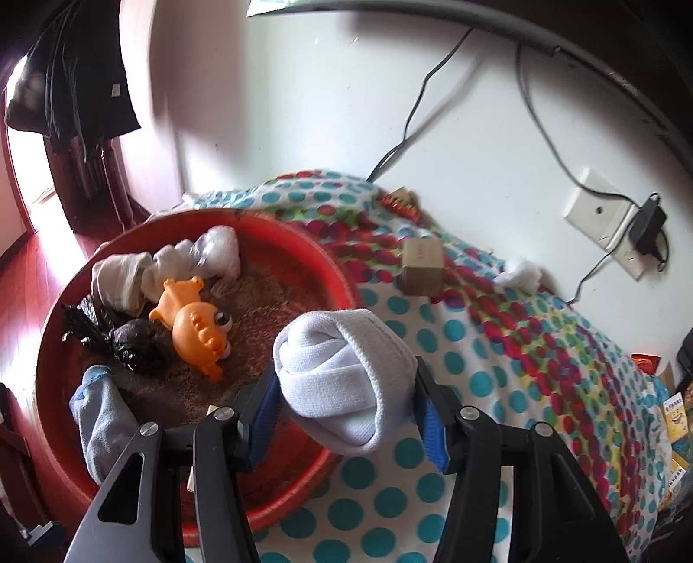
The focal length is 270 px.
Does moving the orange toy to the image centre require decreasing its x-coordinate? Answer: No
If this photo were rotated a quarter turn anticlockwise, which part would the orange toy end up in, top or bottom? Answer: Bottom
